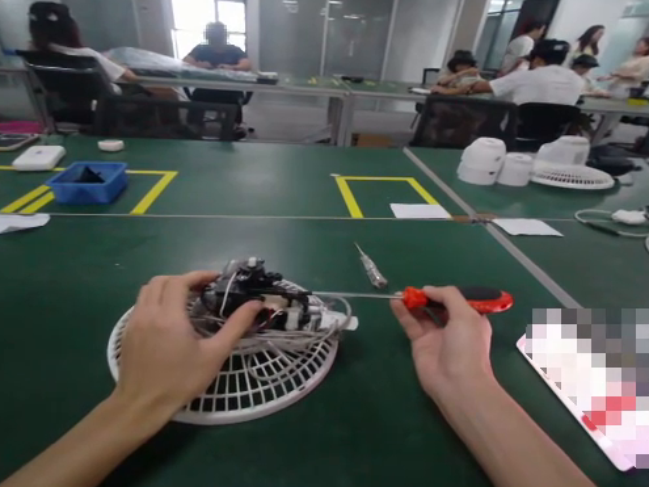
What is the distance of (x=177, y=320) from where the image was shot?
326 millimetres

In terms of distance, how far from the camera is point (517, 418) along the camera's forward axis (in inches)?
11.79

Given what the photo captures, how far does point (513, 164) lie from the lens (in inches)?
38.96

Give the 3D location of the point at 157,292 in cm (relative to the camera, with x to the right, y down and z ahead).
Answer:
(-13.2, 5.1, 34.1)

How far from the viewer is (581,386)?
0.35 metres

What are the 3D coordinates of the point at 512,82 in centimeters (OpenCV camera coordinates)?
(124.4, -141.1, 258.3)

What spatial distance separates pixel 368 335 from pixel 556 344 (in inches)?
7.62

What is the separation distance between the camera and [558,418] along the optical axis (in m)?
0.39

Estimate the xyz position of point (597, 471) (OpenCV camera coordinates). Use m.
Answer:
(0.221, 0.244, 0.346)

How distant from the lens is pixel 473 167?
100.0 centimetres

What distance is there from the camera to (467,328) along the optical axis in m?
0.34

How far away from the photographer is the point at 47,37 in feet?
7.40

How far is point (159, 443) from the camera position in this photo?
0.34 meters

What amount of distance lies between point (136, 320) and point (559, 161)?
3.444 ft

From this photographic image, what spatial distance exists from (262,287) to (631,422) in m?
0.34
